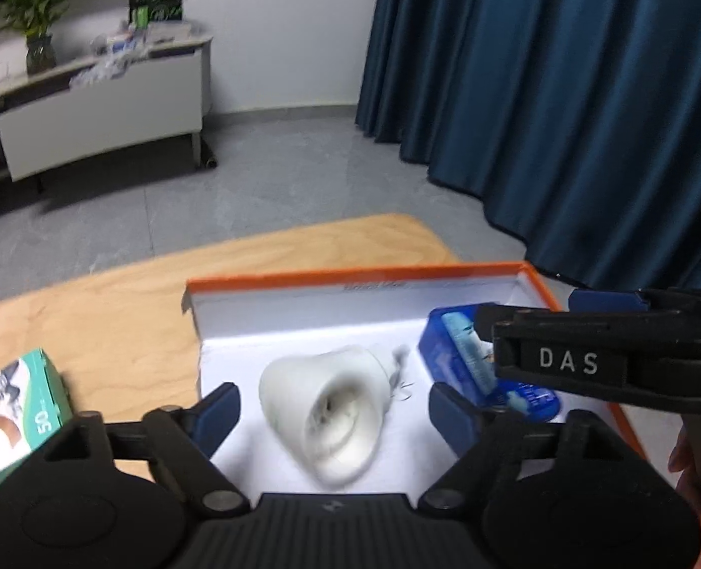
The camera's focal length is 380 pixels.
Operator: Please tell me the depth of the point at (323, 129) as seen from the camera. [millimetres] Just the number.
Robot: 1561
Operator: When you look at this picture and think about how far things are from the camera, which would you say is nearer, the point at (333, 191) or the point at (544, 501)?
Robot: point at (544, 501)
Operator: For this image, determine the depth of the point at (53, 356). [millimetres] Just the number.
Robot: 194
Operator: From where the camera sits, does the point at (265, 382) lie nearer than the point at (228, 369)? Write 1 for yes and 0 for no.
Robot: 1
